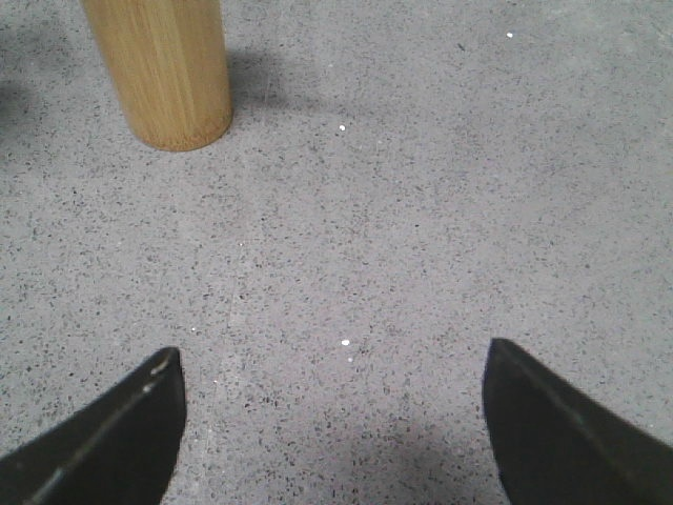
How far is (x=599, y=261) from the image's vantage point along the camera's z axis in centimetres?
35.7

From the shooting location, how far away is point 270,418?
285 millimetres

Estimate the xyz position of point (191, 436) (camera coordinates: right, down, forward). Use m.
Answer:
(-0.075, 0.104, 0.277)

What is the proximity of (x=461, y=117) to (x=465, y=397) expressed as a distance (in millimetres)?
231

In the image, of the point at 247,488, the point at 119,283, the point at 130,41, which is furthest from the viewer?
the point at 119,283

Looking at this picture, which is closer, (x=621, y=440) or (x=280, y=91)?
(x=621, y=440)

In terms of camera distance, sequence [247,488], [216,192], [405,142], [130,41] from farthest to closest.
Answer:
[405,142], [216,192], [130,41], [247,488]

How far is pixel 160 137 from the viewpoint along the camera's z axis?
1.204ft

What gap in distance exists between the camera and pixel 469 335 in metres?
0.321

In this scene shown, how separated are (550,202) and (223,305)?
0.246 meters

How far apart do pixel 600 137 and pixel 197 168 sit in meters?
0.321

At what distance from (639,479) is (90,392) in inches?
11.15

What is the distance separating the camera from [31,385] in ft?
0.934

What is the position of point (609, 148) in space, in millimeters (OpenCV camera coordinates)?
(221, -73, 418)

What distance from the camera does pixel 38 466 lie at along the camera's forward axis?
7.1cm

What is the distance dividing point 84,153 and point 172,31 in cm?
13.1

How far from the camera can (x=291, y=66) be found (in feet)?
1.454

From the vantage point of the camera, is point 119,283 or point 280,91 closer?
point 119,283

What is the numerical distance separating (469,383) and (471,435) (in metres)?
0.029

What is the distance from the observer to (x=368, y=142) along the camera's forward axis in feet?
1.321

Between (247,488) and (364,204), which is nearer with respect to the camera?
(247,488)

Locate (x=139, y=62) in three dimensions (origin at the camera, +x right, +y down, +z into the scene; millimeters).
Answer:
(-114, -104, 307)

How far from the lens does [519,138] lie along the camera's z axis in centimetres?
41.7
